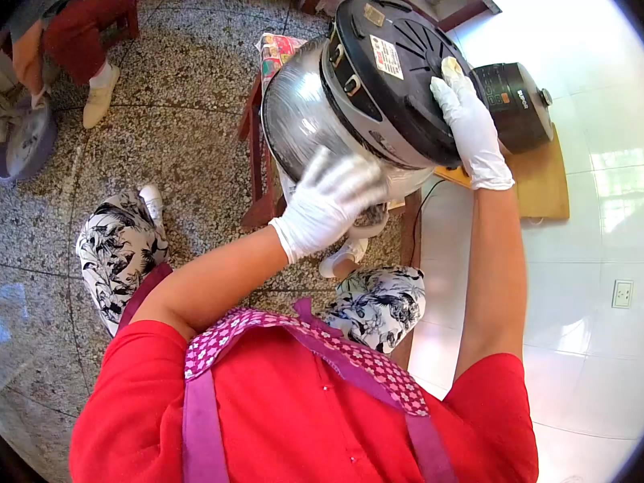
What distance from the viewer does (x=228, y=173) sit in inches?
30.29

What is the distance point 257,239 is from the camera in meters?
0.294

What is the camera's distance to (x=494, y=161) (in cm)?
19.6

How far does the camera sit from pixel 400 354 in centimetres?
110.9

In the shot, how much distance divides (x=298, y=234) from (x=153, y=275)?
241 millimetres

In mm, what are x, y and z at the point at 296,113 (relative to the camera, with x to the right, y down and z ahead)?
(-32, -163, 286)

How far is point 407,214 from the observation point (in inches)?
45.09

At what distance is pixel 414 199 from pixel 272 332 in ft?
3.672

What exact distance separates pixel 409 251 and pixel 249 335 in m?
1.041

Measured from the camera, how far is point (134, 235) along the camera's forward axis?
290 mm

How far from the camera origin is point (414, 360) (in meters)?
1.133

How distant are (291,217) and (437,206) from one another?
1.062 meters

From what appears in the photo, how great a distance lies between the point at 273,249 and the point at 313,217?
6.4 cm

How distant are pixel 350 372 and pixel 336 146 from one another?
243 millimetres

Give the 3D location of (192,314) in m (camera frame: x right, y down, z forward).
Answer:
(-0.147, 0.083, 0.245)

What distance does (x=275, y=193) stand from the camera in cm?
36.5

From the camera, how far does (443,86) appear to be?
0.206 meters

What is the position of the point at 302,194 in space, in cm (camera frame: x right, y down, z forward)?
(-2.4, -6.0, 31.0)
